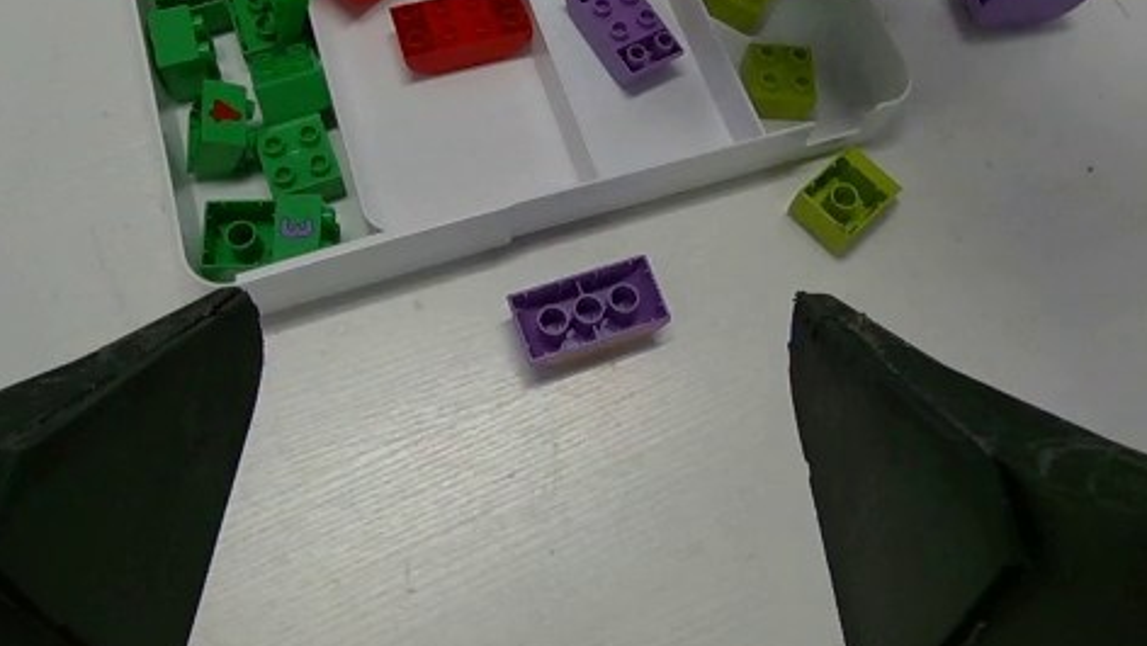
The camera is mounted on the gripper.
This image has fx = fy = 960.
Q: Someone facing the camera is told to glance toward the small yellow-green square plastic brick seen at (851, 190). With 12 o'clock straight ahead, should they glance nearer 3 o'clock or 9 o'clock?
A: 9 o'clock
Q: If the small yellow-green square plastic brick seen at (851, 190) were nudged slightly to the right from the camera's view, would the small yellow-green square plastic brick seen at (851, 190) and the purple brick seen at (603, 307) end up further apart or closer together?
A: further apart
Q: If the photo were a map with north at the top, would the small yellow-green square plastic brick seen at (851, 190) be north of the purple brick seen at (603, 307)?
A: yes
